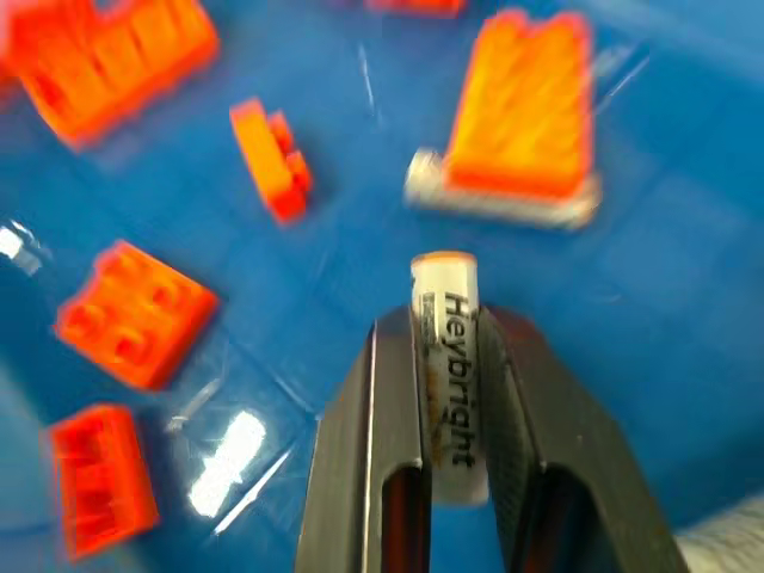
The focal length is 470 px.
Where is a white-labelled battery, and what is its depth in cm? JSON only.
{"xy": [444, 297], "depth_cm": 9.6}
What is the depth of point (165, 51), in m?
0.156
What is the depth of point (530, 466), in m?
0.059
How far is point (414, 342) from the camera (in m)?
0.082
